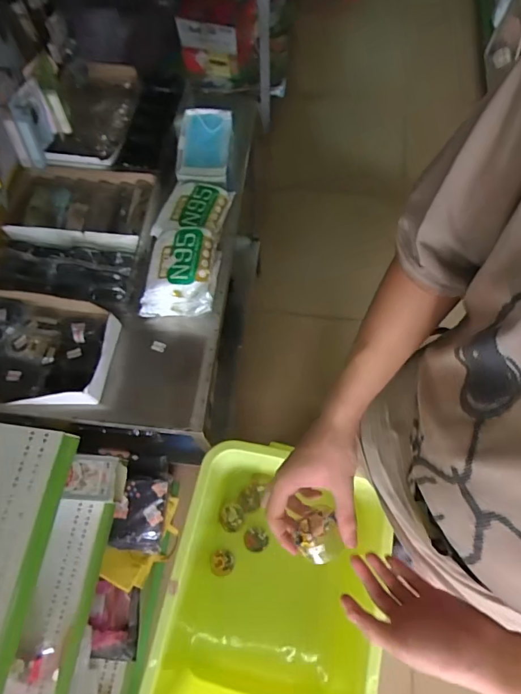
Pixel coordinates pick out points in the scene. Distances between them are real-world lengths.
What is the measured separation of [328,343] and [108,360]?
3.405 feet

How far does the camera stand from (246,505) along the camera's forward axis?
41.59 inches

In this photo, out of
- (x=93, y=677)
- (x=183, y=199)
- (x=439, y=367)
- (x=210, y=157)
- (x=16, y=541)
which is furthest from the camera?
(x=93, y=677)

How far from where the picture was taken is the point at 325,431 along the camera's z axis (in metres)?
0.466

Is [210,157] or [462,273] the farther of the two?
[210,157]

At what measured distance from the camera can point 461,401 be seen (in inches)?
14.37

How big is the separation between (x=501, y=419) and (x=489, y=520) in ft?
0.260

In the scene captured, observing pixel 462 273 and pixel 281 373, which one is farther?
pixel 281 373

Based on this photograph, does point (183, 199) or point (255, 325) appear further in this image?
point (255, 325)

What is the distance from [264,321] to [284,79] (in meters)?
1.194

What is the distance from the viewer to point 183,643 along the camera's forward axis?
101.2 cm

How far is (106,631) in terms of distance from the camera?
1.120 m

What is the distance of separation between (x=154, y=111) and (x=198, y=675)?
48.40 inches

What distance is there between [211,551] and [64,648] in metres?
0.341

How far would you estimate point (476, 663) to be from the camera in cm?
36.8

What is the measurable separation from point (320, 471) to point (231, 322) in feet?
3.525

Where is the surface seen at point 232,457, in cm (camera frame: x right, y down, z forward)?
(-5.7, 22.5, 88.7)

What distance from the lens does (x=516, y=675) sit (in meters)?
0.355

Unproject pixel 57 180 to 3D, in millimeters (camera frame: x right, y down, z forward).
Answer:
(-423, -347, 908)

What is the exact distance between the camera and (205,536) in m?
1.034

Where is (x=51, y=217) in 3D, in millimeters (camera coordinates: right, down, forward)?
(-431, -266, 898)

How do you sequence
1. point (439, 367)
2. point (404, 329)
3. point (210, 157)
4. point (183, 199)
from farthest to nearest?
point (210, 157) > point (183, 199) > point (404, 329) > point (439, 367)

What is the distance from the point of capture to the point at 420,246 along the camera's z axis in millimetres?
415
